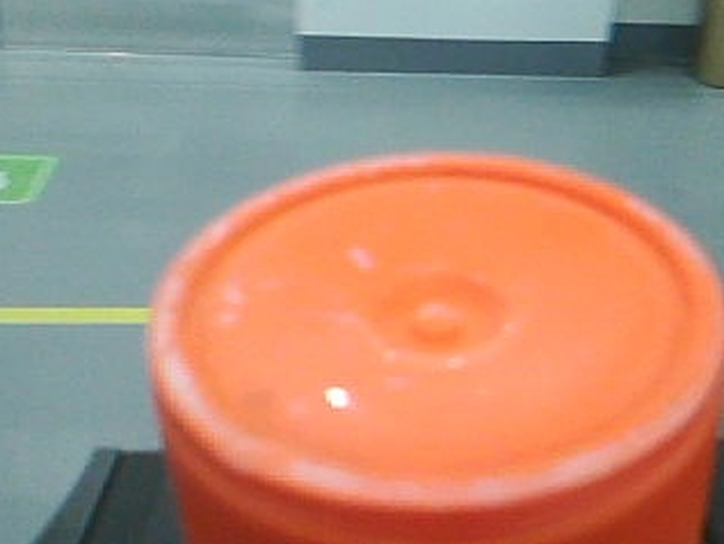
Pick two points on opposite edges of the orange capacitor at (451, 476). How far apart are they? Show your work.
Real size: about 3.9 cm
Edges: (170, 476), (711, 476)
Size in pixels = 711 - 170 = 541 px
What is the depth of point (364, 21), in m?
3.417
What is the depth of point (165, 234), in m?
2.421
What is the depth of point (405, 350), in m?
0.083
